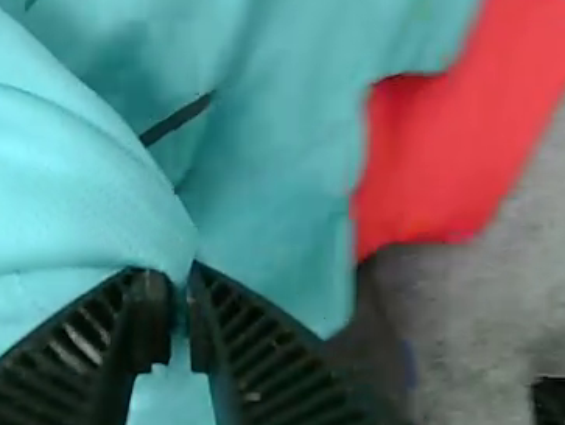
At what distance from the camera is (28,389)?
93 millimetres

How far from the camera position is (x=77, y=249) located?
0.13 m

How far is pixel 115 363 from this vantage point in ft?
0.34

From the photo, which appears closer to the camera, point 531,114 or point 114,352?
point 114,352

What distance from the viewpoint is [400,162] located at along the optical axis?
10.77 inches

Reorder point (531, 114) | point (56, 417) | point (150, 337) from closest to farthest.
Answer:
1. point (56, 417)
2. point (150, 337)
3. point (531, 114)

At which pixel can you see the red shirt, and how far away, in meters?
(473, 108), 0.279 meters

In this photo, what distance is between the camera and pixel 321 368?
10.0cm

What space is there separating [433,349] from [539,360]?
0.04 m

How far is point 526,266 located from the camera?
298mm

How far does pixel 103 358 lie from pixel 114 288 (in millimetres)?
19

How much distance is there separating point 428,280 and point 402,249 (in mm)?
16

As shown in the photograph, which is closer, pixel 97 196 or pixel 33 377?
pixel 33 377

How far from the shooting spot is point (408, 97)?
0.27 metres

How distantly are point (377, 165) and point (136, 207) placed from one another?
0.15 meters

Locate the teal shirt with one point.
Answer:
(38, 108)

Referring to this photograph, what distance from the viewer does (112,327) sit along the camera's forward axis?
110 millimetres

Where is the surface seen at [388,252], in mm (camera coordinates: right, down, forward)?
(42, 16, 292)

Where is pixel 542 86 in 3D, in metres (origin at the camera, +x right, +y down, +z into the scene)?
(0.100, -0.049, 0.285)
